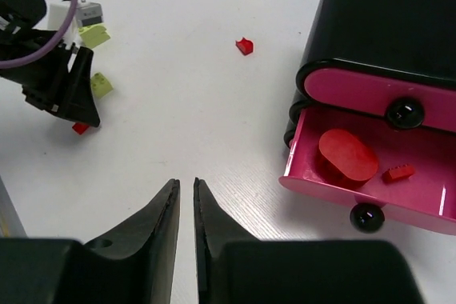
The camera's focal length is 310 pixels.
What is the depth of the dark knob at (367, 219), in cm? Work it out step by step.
Real size ≈ 2.7 cm
Edges: (367, 203), (367, 232)
Apparent size = 232 − 203 = 29 px
Depth = focal length × real size / apparent size = 310 × 2.7 / 29 = 28.9 cm
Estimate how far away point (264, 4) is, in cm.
57.9
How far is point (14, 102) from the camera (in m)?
0.55
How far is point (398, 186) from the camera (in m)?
0.32
